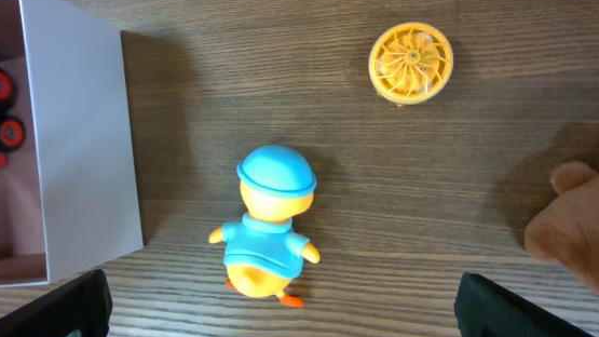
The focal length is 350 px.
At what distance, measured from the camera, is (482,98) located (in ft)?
0.786

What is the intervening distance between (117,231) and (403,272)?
213 mm

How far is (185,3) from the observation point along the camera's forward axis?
0.282 meters

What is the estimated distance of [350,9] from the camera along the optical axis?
25.5cm

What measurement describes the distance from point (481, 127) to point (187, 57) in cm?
22.9

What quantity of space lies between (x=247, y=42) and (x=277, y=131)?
0.074 m

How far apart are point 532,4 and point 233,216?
0.841 ft

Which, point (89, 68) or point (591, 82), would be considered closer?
point (591, 82)

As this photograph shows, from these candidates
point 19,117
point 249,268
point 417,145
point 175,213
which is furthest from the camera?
point 19,117

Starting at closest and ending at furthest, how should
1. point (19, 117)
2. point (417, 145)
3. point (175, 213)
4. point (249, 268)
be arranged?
point (249, 268) < point (417, 145) < point (175, 213) < point (19, 117)

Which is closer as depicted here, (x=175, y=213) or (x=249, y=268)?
(x=249, y=268)

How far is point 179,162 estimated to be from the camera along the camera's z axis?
0.285 m

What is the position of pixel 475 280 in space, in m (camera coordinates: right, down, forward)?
(0.044, 0.028, 0.090)

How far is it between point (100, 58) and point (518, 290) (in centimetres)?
34.5

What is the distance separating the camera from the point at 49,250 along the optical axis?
0.202 meters

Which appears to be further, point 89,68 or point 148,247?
point 148,247

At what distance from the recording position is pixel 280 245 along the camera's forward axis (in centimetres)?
23.3

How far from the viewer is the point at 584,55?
0.227 metres

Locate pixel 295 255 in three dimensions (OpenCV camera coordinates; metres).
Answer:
(-0.003, 0.058, 0.236)

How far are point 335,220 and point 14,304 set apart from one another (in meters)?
0.317

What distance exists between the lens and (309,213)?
0.869 ft

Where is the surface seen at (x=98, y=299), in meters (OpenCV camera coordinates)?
(-0.052, 0.034, 0.088)

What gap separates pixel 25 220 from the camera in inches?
12.42
